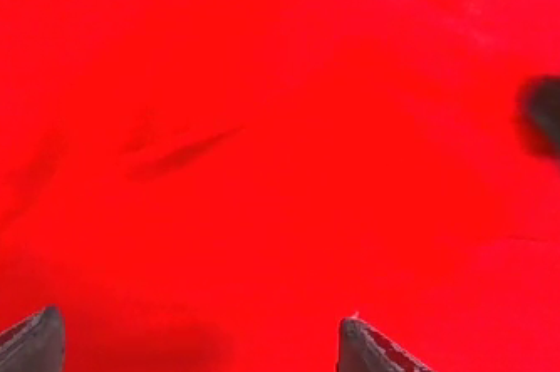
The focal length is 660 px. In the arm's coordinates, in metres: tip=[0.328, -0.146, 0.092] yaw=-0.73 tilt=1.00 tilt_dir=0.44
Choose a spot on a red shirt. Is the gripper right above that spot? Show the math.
Red shirt: at (277, 99)
Where the gripper would land: (84, 306)
Error right in the image ≈ 0.074 m
Error up in the image ≈ 0.079 m
Image right, in the arm's axes = (cos(yaw), sin(yaw)) = (cos(-0.73), sin(-0.73)) = (0.745, -0.667)
Image up, in the arm's axes = (-sin(yaw), cos(yaw)) = (0.667, 0.745)
Move = error right · image right + error up · image up = 0.074 · (0.745, -0.667) + 0.079 · (0.667, 0.745) = (0.108, 0.009) m
Target = tip + move = (0.328, -0.146) + (0.108, 0.009) = (0.436, -0.137) m
Length of the move = √(0.108² + 0.009²) = 0.108 m
Lined up (within 0.02 m)? 0.108 ≥ 0.02, so no
